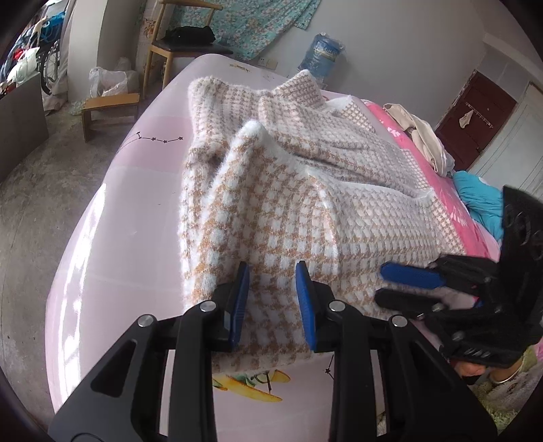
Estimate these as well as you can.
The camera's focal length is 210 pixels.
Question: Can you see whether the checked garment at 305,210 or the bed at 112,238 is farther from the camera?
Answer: the checked garment

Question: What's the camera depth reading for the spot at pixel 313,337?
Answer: around 6.7 centimetres

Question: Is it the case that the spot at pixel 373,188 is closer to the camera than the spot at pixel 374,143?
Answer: yes

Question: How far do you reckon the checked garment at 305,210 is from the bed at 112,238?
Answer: around 15.5 centimetres

